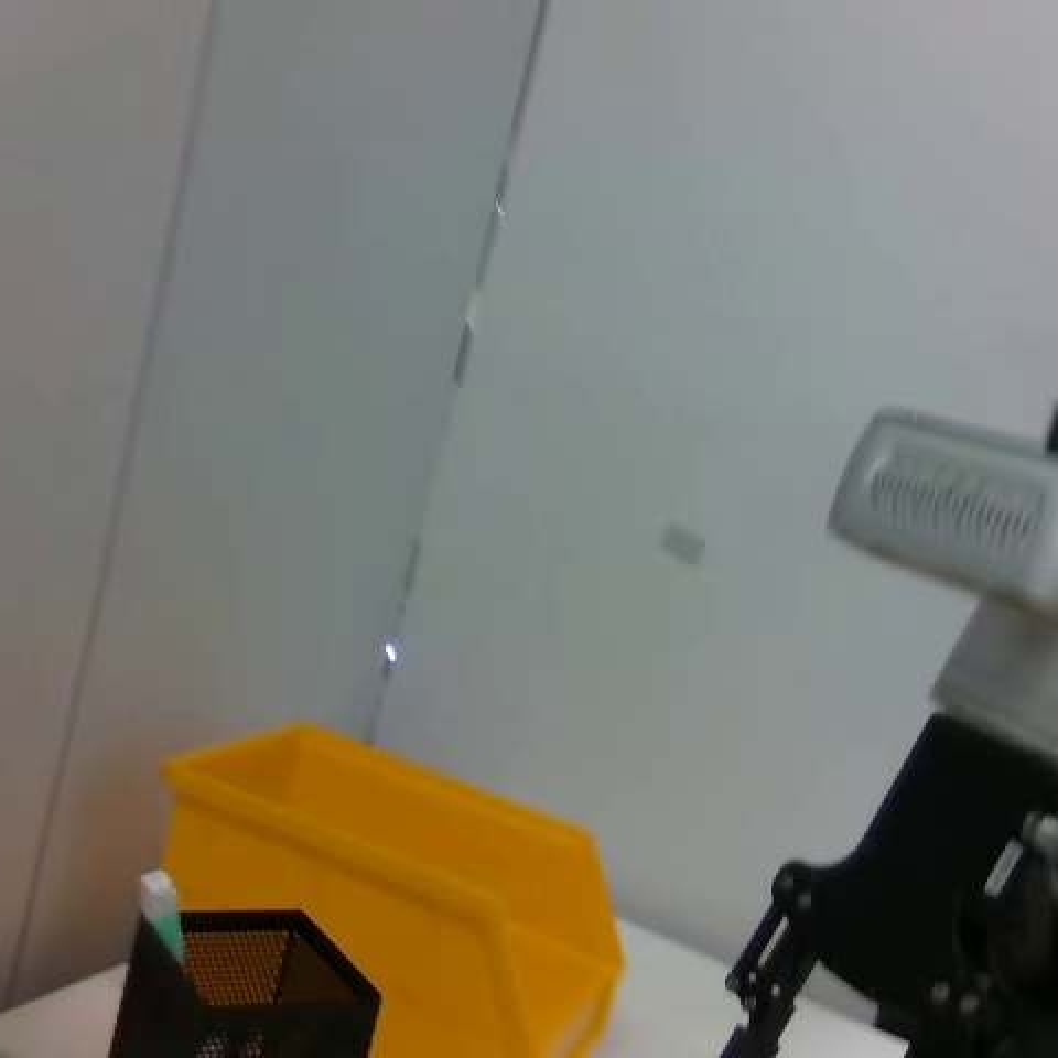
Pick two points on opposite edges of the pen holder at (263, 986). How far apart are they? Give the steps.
Physical span ~ 9.0 cm
Opposite edges: (126, 984), (369, 984)
Apparent span = 369 - 126 = 243 px
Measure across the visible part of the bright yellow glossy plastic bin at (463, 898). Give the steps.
Physical span ~ 23.4 cm
Opposite edges: (171, 825), (611, 994)
Apparent span = sqrt((611 - 171)**2 + (994 - 825)**2) = 471 px
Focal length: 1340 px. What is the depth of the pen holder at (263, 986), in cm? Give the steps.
Depth = focal length * physical span / apparent span = 1340 * 9.0 / 243 = 49.6 cm
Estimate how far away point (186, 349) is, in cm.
66.6
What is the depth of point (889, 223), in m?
0.884
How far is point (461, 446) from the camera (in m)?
1.011
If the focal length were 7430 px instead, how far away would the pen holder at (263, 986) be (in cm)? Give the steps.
Depth = focal length * physical span / apparent span = 7430 * 9.0 / 243 = 275.2 cm
